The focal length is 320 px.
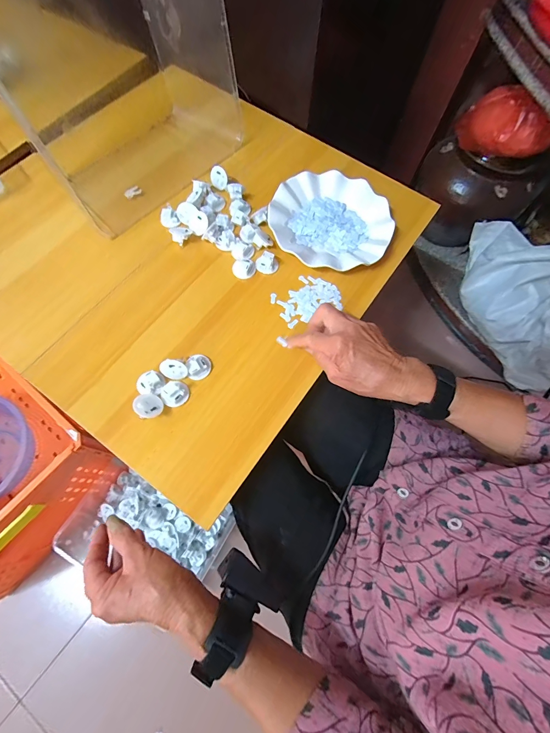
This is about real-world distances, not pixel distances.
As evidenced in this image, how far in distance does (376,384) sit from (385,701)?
307 millimetres

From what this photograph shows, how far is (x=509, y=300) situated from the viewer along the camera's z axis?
83.6 cm

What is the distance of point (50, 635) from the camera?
0.80 m

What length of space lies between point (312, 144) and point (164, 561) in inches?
26.32

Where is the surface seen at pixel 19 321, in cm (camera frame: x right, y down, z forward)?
(-33.6, -6.0, 42.7)

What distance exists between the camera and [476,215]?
93.4cm

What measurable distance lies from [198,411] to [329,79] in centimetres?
127.8

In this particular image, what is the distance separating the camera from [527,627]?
0.623 ft

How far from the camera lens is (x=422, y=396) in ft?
1.14

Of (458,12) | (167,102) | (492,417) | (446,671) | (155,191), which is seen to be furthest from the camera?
(458,12)

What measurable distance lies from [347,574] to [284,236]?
0.45 m

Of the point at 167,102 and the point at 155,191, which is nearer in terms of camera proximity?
the point at 155,191

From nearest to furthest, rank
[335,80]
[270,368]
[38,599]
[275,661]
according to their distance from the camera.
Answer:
[275,661] → [270,368] → [38,599] → [335,80]

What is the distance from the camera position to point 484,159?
2.663 feet

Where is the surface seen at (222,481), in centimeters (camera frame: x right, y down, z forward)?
(-6.0, 13.1, 36.9)

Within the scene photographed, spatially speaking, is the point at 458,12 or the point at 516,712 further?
the point at 458,12

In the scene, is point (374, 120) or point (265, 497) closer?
point (265, 497)

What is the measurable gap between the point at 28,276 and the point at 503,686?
639mm

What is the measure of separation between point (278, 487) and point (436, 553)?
7.98 inches

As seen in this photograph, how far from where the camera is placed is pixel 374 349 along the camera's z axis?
0.36m

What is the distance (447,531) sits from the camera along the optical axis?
30.4cm

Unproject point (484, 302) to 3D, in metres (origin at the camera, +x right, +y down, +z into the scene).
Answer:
(0.563, -0.172, 0.870)

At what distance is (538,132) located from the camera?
72.4cm
